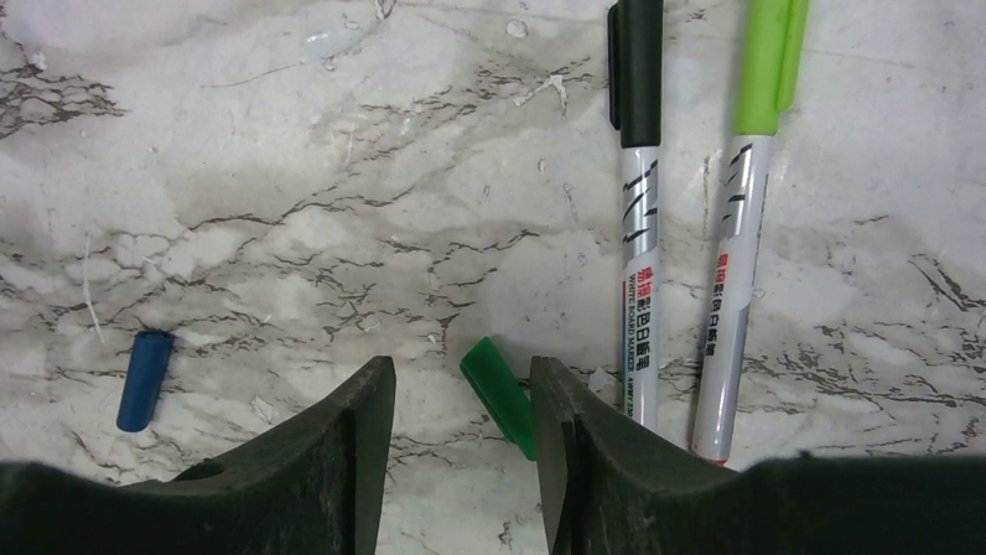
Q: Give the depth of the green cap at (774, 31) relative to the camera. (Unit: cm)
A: 13.4 cm
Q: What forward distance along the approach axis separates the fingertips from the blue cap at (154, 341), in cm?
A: 3.2 cm
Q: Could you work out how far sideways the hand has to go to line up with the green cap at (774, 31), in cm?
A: 8.0 cm right
